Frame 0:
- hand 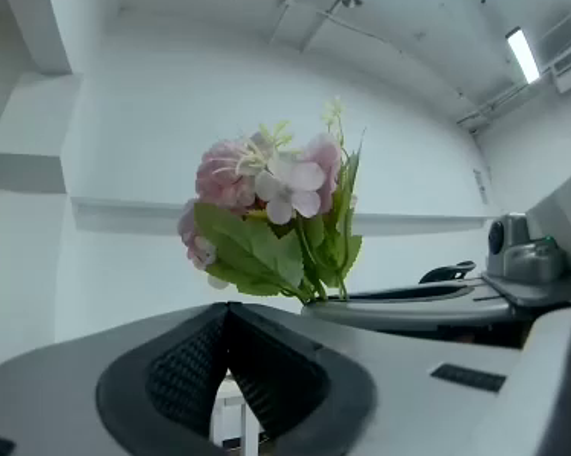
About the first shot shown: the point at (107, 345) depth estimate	57mm
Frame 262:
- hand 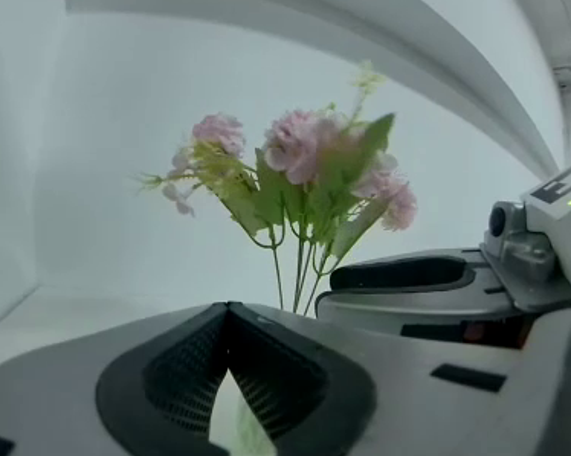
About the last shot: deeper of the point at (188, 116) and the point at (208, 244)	the point at (208, 244)
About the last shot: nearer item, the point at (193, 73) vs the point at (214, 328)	the point at (214, 328)
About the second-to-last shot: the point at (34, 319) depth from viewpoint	484mm
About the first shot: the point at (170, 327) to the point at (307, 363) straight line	49mm
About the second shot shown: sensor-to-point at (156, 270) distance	385mm
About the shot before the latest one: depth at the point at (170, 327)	76mm
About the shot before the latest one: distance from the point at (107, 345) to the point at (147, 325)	18mm
